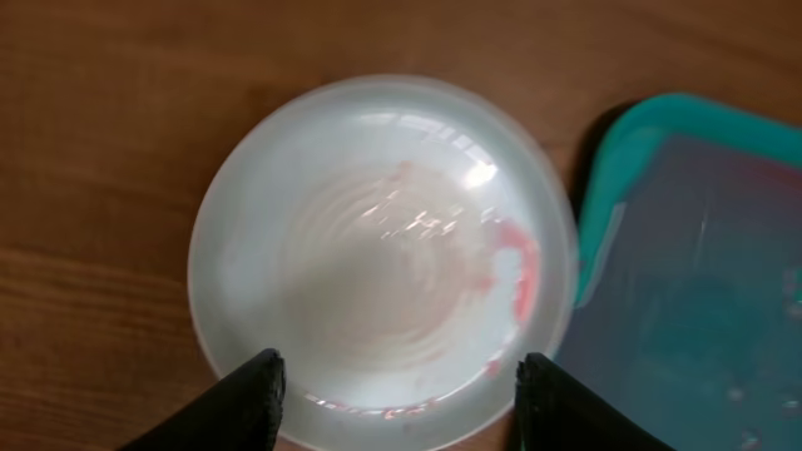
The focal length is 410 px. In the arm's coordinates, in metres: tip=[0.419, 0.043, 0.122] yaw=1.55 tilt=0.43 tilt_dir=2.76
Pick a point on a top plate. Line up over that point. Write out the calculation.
Top plate: at (381, 251)
Spot straight below the gripper: (364, 275)
Offset right in the image ≈ 0.009 m
Offset up in the image ≈ 0.013 m
Image right, in the arm's axes = (cos(yaw), sin(yaw)) = (cos(1.55), sin(1.55)) = (0.021, 1.000)
Image up, in the arm's axes = (-sin(yaw), cos(yaw)) = (-1.000, 0.021)
Move = offset right × image right + offset up × image up = 0.009 × (0.021, 1.000) + 0.013 × (-1.000, 0.021) = (-0.013, 0.009) m
Goal = tip + move = (0.419, 0.043) + (-0.013, 0.009) = (0.406, 0.052) m
Distance to move = √((-0.013)² + 0.009²) = 0.016 m
Lined up to begin with (within 0.02 m)? 0.016 < 0.02, so yes
